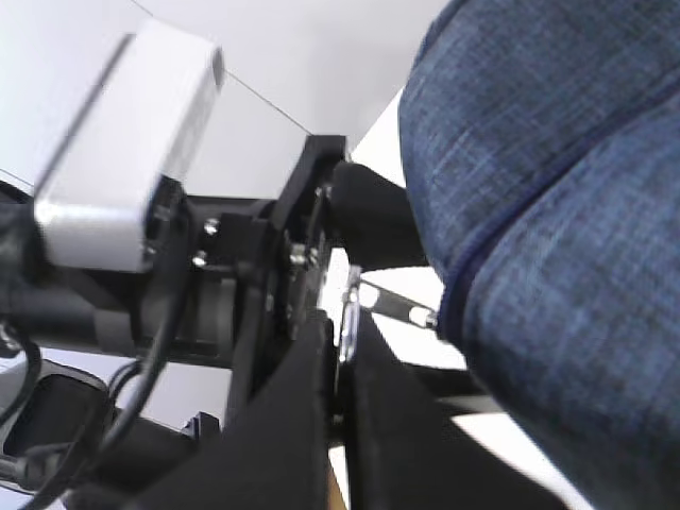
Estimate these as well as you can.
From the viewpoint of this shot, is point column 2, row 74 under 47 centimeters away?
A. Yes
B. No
B.
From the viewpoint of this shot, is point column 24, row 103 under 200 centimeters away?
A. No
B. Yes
B.
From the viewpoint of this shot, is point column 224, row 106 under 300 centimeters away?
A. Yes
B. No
A.
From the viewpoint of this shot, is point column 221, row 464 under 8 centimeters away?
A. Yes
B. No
A.
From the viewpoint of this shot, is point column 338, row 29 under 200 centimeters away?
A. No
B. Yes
B.
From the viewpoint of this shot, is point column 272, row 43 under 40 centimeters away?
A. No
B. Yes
A.
